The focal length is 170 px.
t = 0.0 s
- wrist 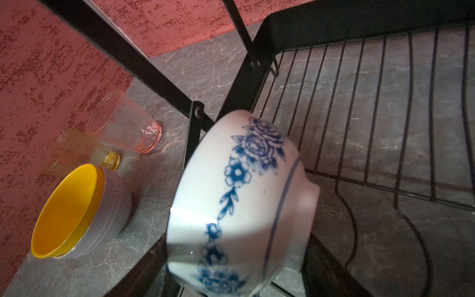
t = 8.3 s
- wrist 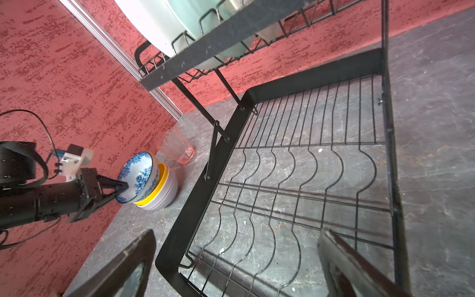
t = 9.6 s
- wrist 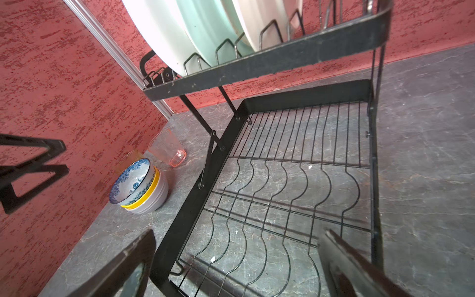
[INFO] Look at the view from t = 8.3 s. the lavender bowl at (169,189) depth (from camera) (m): 0.418
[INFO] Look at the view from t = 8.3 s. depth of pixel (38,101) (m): 0.512
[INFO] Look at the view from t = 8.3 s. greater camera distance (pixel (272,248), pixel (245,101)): pixel (245,101)
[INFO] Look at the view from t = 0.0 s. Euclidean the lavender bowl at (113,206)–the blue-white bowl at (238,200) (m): 0.230
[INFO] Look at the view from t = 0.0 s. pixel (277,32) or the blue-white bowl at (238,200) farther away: pixel (277,32)
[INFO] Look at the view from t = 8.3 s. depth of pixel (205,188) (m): 0.332
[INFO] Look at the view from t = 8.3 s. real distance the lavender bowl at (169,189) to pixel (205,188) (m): 0.137
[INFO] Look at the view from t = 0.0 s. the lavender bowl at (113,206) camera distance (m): 0.223
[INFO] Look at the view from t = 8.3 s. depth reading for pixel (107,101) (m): 0.653
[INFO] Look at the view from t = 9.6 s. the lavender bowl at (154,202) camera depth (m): 0.405
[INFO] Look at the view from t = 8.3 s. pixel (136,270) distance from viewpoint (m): 0.083
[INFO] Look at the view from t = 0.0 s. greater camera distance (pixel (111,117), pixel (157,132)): pixel (157,132)
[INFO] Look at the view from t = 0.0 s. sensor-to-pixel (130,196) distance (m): 0.260
